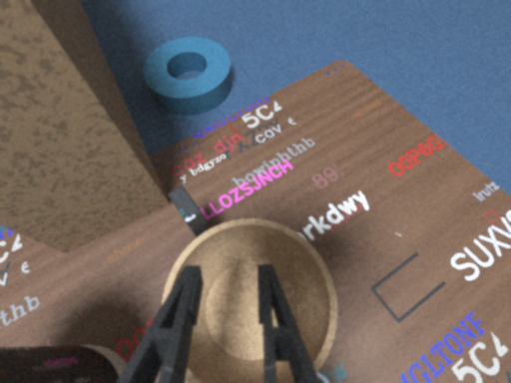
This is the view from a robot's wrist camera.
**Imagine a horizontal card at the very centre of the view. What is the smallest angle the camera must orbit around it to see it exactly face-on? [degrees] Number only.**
27

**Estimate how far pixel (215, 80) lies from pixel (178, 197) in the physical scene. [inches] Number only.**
4.7

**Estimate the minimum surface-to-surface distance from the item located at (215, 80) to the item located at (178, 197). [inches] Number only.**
3.6

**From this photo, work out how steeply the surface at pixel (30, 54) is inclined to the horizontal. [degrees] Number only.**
90

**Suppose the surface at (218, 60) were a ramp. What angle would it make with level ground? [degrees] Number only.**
0

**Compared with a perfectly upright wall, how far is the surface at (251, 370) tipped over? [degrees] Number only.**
31

